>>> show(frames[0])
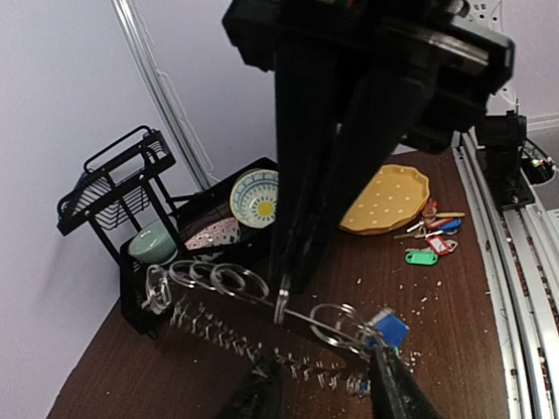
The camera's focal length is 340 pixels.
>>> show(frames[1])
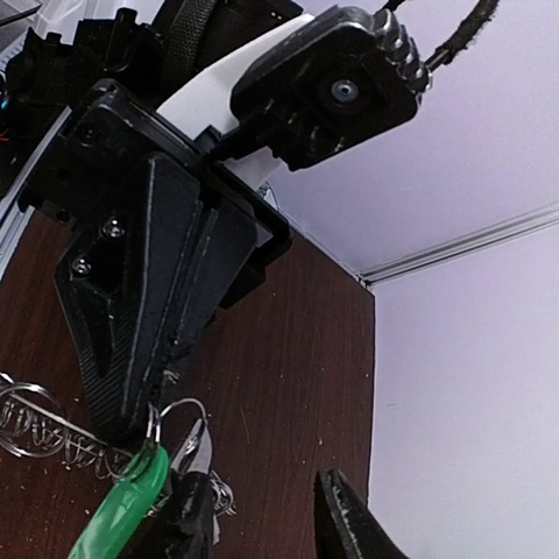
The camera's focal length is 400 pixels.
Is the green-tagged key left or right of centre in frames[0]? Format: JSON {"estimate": "right"}
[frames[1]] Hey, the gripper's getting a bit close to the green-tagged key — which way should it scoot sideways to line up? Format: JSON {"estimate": "left"}
